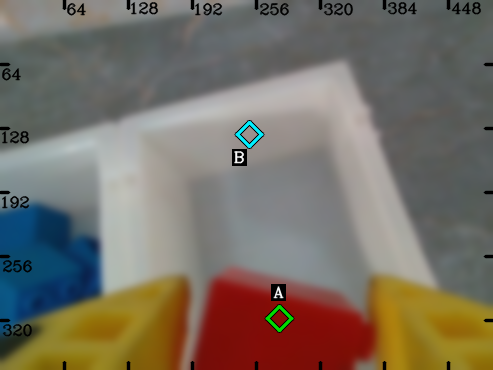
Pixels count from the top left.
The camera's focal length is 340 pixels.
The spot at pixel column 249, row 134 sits 11 cm from the gripper's fingertips.
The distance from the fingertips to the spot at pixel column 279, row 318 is 1 cm.
